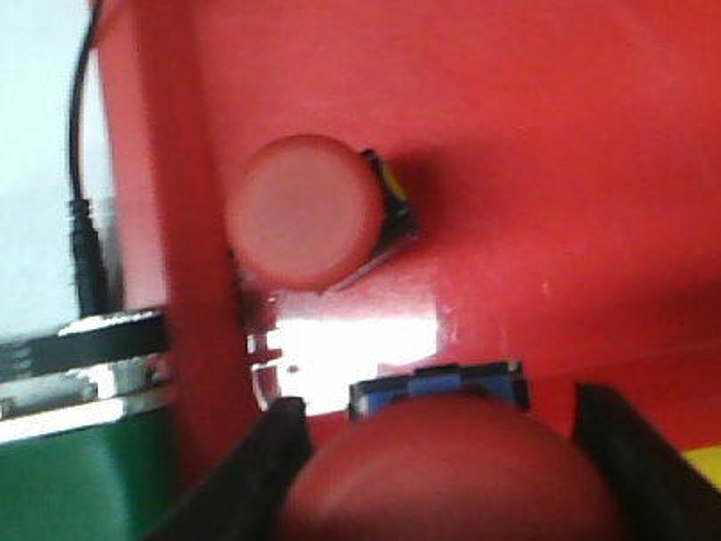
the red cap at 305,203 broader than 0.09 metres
nope

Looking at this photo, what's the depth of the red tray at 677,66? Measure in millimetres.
It's 284 millimetres away.

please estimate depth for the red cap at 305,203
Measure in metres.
Close to 0.213 metres.

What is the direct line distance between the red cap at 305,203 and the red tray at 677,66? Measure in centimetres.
Close to 13.8 centimetres.

